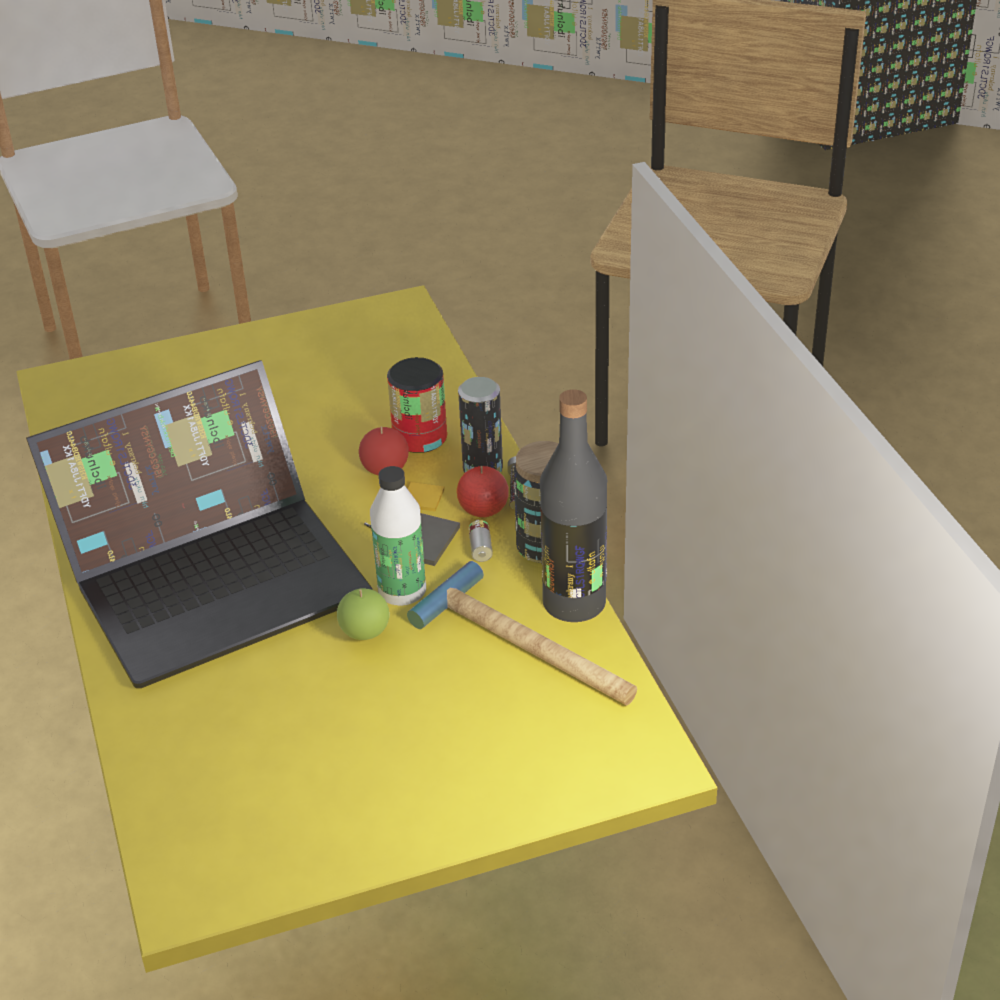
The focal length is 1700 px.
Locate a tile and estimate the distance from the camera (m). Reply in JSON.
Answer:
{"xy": [426, 495], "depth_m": 2.189}

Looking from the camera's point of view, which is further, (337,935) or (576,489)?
(337,935)

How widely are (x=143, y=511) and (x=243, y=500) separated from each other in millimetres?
127

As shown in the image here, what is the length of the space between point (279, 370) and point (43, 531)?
4.026 feet

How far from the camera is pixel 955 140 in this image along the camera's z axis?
4.61 metres

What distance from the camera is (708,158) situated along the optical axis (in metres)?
4.58

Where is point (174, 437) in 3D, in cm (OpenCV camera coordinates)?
(-40.4, -7.8, 210.3)

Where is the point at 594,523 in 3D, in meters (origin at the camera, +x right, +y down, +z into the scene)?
(0.107, 0.027, 1.918)

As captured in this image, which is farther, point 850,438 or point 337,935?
point 337,935

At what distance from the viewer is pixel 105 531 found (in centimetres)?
207.9

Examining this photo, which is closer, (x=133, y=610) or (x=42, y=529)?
(x=133, y=610)

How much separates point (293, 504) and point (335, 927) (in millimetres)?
841

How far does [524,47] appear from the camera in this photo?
5016 millimetres

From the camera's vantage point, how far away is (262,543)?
211.5 cm

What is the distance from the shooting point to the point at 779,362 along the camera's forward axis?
88.41 inches

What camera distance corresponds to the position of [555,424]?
3683 millimetres

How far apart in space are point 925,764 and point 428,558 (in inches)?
26.31

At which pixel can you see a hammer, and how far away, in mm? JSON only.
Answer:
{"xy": [514, 632], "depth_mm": 1963}

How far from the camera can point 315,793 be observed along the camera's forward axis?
1.81 m
